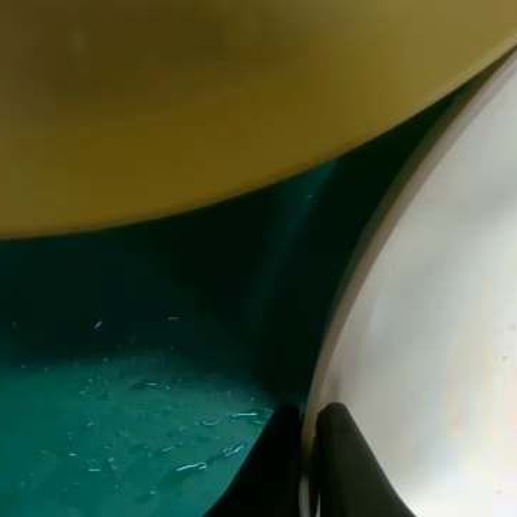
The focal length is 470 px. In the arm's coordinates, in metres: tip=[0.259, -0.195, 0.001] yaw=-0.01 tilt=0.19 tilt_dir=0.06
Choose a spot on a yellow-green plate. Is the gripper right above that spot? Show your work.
Yellow-green plate: pixel (137, 99)
Going straight down, the gripper lands at: (301, 406)
Gap right in the picture ≈ -0.025 m
Gap up in the picture ≈ 0.063 m
Picture right, in the arm's axes = (cos(yaw), sin(yaw)) = (cos(-0.01), sin(-0.01)) = (1.000, -0.010)
Picture up, in the arm's axes = (-sin(yaw), cos(yaw)) = (0.010, 1.000)
Move = gap right × picture right + gap up × picture up = -0.025 × (1.000, -0.010) + 0.063 × (0.010, 1.000) = (-0.024, 0.063) m
New position = tip + move = (0.259, -0.195) + (-0.024, 0.063) = (0.235, -0.132) m
Length of the move = √((-0.024)² + 0.063²) = 0.067 m
Lined up (within 0.02 m)? 0.067 ≥ 0.02, so no
